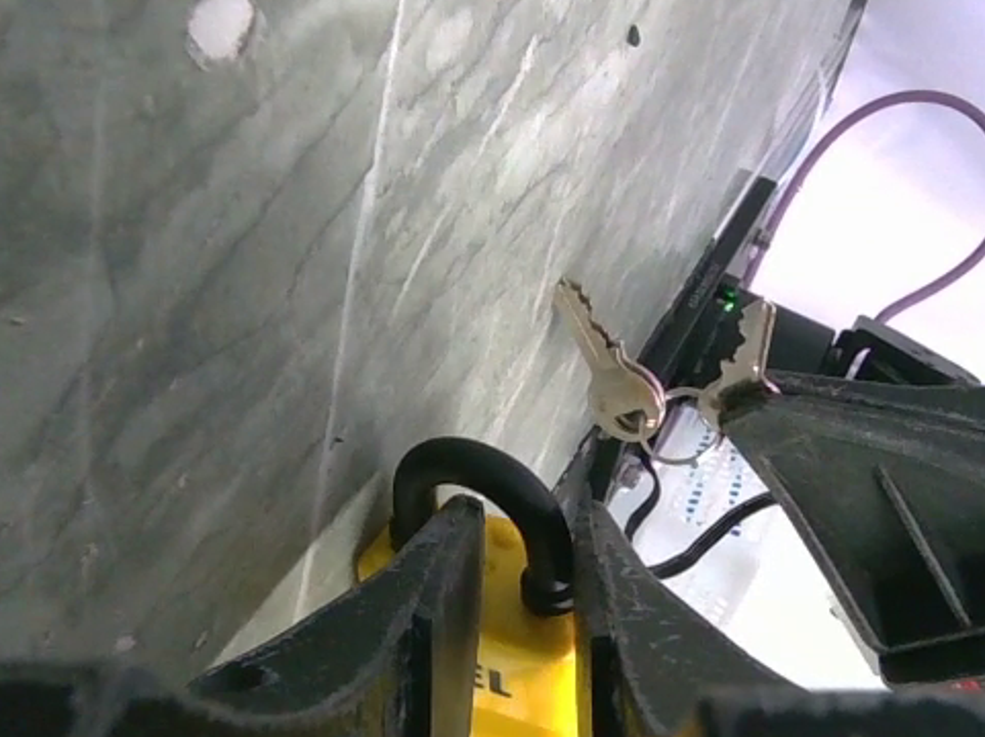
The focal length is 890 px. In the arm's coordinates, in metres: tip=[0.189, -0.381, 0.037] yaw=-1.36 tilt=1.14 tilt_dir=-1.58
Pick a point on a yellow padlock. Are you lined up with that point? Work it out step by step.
Yellow padlock: pixel (521, 699)
Where the gripper would land, going straight down: (529, 512)
Offset right in the picture ≈ -0.026 m
Offset up in the picture ≈ -0.015 m
Picture right, in the arm's axes = (cos(yaw), sin(yaw)) = (cos(-1.36), sin(-1.36)) = (0.209, -0.978)
Picture up, in the arm's axes = (-sin(yaw), cos(yaw)) = (0.978, 0.209)
Move = offset right × picture right + offset up × picture up = -0.026 × (0.209, -0.978) + (-0.015) × (0.978, 0.209) = (-0.020, 0.022) m
Target = tip + move = (0.189, -0.381) + (-0.020, 0.022) = (0.169, -0.359) m
Length of the move = √((-0.020)² + 0.022²) = 0.030 m
Lined up (within 0.02 m)? 0.030 ≥ 0.02, so no
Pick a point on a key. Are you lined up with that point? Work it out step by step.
Key: pixel (623, 394)
Where the gripper would land, going straight down: (529, 512)
Offset right in the picture ≈ 0.049 m
Offset up in the picture ≈ -0.039 m, ignoring height (the point only appears above the landing spot because of the viewpoint)
Picture right, in the arm's axes = (cos(yaw), sin(yaw)) = (cos(-1.36), sin(-1.36)) = (0.209, -0.978)
Picture up, in the arm's axes = (-sin(yaw), cos(yaw)) = (0.978, 0.209)
Move = offset right × picture right + offset up × picture up = 0.049 × (0.209, -0.978) + (-0.039) × (0.978, 0.209) = (-0.028, -0.056) m
Target = tip + move = (0.189, -0.381) + (-0.028, -0.056) = (0.161, -0.437) m
Length of the move = √((-0.028)² + (-0.056)²) = 0.063 m
Lined up (within 0.02 m)? 0.063 ≥ 0.02, so no
